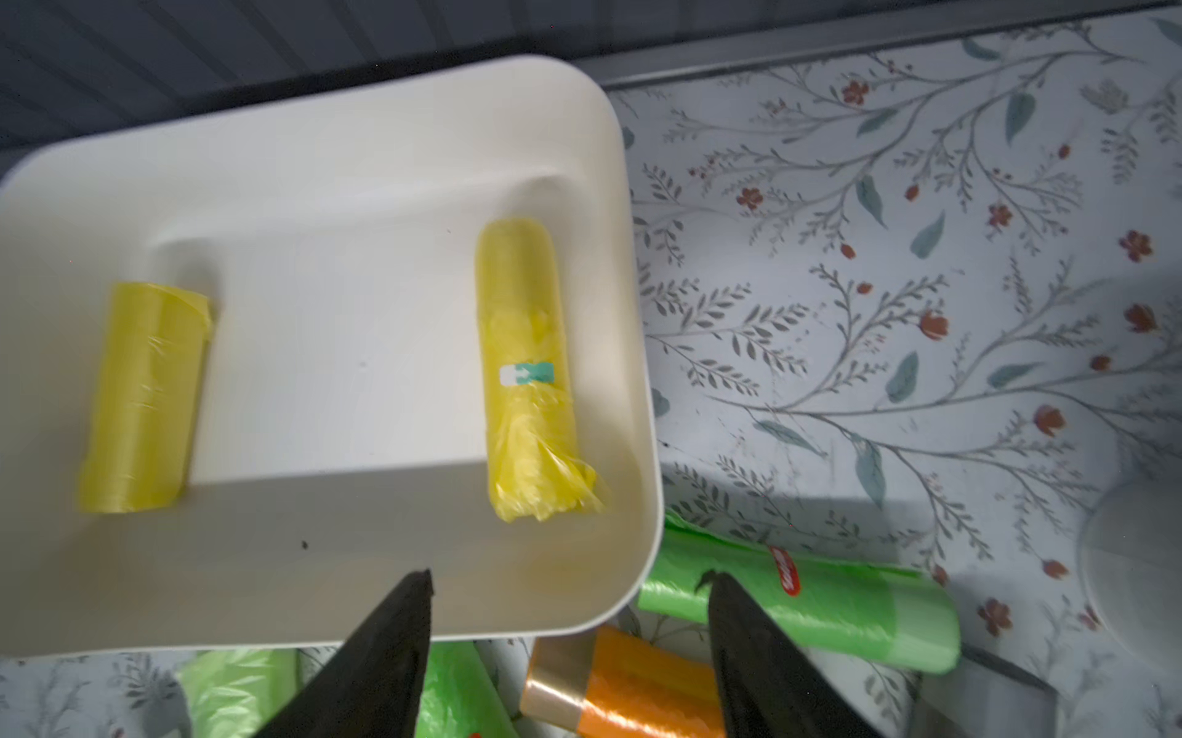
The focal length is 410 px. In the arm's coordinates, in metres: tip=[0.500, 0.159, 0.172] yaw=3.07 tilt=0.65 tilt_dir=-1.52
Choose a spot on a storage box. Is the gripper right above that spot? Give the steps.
Storage box: at (359, 358)
Where the gripper would land: (597, 511)
Error right in the image ≈ -0.158 m
Error up in the image ≈ 0.083 m
Image right, in the arm's axes = (cos(yaw), sin(yaw)) = (cos(3.07), sin(3.07)) = (-0.997, 0.072)
Image up, in the arm's axes = (-sin(yaw), cos(yaw)) = (-0.072, -0.997)
Move = error right × image right + error up × image up = -0.158 × (-0.997, 0.072) + 0.083 × (-0.072, -0.997) = (0.152, -0.094) m
New position = tip + move = (0.500, 0.159) + (0.152, -0.094) = (0.652, 0.065) m
Length of the move = √(0.152² + (-0.094)²) = 0.179 m
Lined up (within 0.02 m)? 0.179 ≥ 0.02, so no
